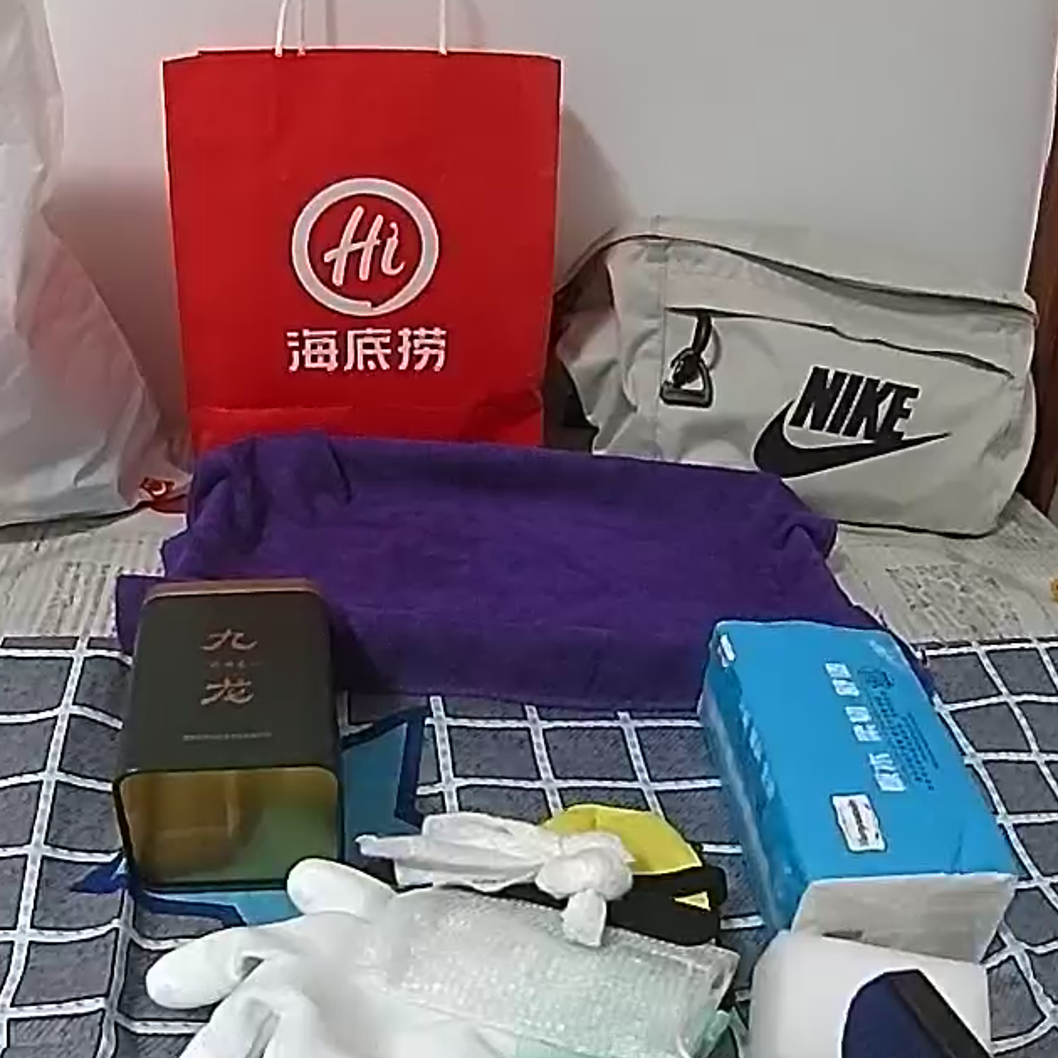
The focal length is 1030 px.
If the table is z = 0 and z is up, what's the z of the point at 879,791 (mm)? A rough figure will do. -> 56mm
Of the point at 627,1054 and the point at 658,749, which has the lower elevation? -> the point at 658,749
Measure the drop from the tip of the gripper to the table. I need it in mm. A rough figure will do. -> 181mm
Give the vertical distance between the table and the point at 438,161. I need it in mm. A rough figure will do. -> 210mm
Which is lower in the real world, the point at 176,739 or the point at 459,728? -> the point at 459,728
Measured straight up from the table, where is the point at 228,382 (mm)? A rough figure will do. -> 70mm
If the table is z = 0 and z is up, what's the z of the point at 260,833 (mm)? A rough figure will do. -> 23mm
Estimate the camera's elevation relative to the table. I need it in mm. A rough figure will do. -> 286mm
